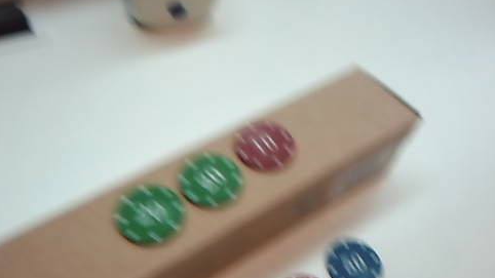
Seen from the camera, the blue chip at [354, 267] lies at a depth of 32.5 centimetres.
Seen from the camera, the red chip at [265, 145] lies at a depth of 29.7 centimetres.
A gripper closing on the red chip at [265, 145] needs an opening of about 3.8 centimetres.
The 3D distance between the red chip at [265, 145] and the blue chip at [354, 267] comes to 10.9 centimetres.
